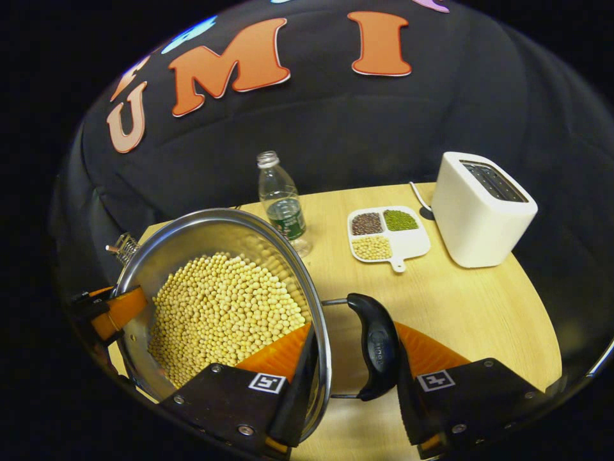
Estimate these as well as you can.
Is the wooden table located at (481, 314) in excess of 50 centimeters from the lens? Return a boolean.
false
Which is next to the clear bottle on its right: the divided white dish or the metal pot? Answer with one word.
Dish
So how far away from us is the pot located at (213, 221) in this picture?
about 19.9 centimeters
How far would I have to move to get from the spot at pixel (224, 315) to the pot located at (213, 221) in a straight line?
about 10.7 centimeters
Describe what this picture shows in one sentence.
Gripper jaws with orange parts are near a metal pot of yellowish beans on a wooden table, with a clear bottle, a divided white dish and a white toaster behind, against a dark cloth with colourful letters.
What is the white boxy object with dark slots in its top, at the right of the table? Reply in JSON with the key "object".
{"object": "toaster"}
